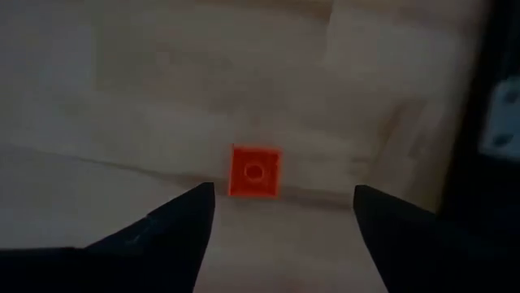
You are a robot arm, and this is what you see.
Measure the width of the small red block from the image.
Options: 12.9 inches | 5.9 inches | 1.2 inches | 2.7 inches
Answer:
1.2 inches
